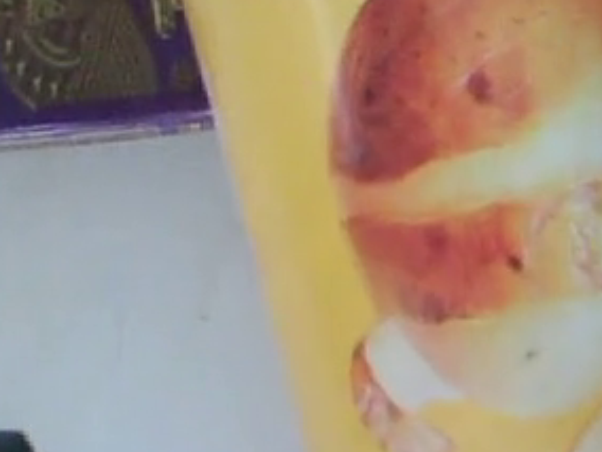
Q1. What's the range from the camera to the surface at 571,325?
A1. 5.5 in

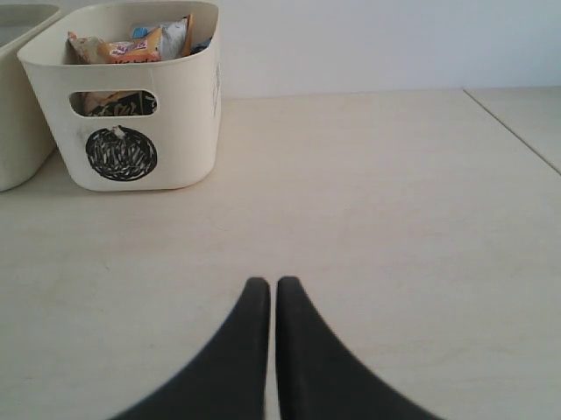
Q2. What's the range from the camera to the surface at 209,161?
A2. 18.9 in

